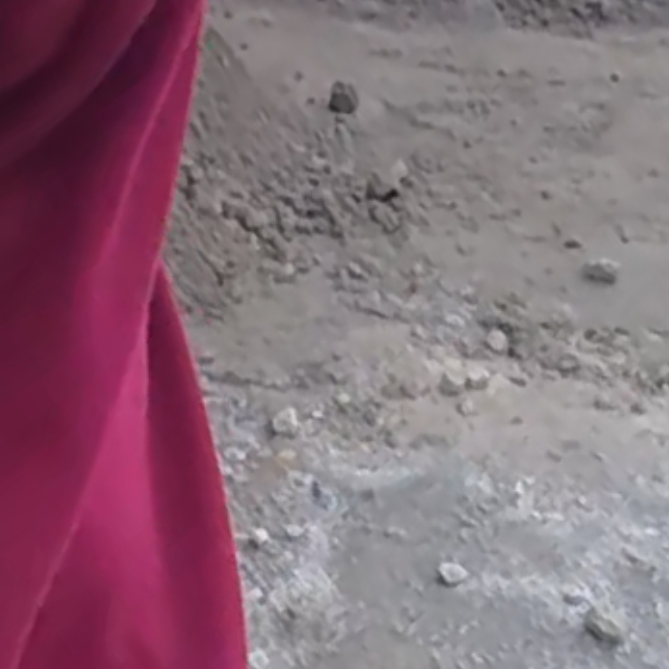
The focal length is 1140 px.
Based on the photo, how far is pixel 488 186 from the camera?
257.9cm

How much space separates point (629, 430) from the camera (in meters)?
1.658

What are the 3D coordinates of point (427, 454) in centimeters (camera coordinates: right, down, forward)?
(12.9, 16.6, 157.4)

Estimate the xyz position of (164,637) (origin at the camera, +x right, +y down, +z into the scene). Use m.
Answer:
(-0.043, 0.077, 0.291)

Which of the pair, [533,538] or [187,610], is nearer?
[187,610]

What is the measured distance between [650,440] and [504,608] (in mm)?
475

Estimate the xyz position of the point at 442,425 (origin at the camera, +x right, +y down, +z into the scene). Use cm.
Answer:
(15.8, 13.3, 165.6)

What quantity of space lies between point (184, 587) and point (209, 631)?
0.52 inches

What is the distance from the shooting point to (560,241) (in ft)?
7.717

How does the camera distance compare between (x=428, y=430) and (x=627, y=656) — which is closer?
(x=627, y=656)

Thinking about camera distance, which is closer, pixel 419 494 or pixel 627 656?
pixel 627 656

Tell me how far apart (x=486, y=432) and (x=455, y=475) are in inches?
5.31

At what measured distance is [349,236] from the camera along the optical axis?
2308 millimetres

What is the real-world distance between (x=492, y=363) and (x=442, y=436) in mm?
271

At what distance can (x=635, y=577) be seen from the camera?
1.326 meters

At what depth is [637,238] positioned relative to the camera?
7.892ft

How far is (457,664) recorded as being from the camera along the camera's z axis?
1.172 metres

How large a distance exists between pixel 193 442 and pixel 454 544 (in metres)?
1.101

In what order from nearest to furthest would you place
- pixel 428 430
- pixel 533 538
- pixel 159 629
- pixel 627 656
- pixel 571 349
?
1. pixel 159 629
2. pixel 627 656
3. pixel 533 538
4. pixel 428 430
5. pixel 571 349

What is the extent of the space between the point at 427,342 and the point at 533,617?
0.721 m

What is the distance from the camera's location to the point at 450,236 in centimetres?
234.3

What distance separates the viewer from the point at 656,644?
121.6cm

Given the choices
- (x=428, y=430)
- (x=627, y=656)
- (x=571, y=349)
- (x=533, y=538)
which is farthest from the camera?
(x=571, y=349)
